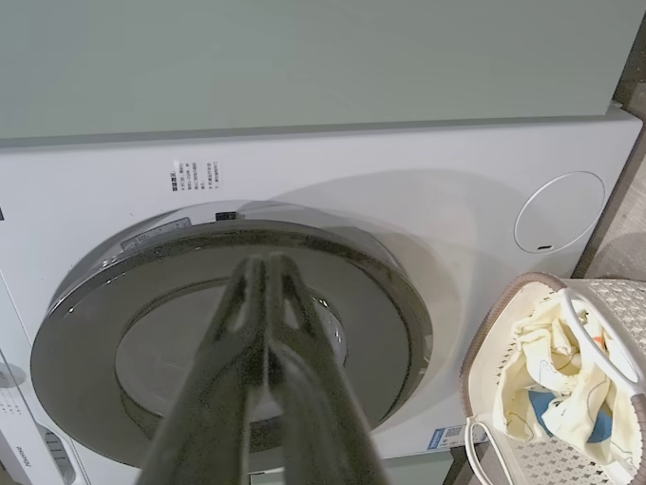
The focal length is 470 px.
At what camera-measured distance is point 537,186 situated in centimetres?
51.6

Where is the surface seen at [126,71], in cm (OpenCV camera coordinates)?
(-15.6, -13.5, 34.5)

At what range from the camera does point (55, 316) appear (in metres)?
0.442

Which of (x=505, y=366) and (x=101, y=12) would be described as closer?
(x=101, y=12)

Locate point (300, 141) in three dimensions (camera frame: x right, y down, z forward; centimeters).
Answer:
(-2.1, -9.2, 41.6)

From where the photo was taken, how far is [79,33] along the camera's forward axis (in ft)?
1.054

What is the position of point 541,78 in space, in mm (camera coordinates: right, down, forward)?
(199, -150, 438)

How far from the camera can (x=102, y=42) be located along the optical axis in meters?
0.328

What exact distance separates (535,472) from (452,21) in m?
0.540

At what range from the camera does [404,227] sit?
0.507m

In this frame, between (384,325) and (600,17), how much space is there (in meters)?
0.360

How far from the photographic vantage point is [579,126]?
1.583 ft

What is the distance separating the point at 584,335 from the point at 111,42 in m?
0.473

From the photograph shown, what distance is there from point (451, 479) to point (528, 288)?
1.881 ft

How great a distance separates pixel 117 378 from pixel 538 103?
1.861 feet

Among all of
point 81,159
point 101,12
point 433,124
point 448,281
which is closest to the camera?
point 101,12

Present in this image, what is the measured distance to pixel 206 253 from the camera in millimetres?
425

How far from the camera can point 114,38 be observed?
0.329 metres

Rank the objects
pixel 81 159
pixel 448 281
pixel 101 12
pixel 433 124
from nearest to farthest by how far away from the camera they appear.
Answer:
pixel 101 12
pixel 81 159
pixel 433 124
pixel 448 281

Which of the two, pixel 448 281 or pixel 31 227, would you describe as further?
pixel 448 281

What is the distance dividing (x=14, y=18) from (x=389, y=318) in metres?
0.448

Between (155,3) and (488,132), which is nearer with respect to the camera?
(155,3)

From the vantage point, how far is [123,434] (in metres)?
0.605
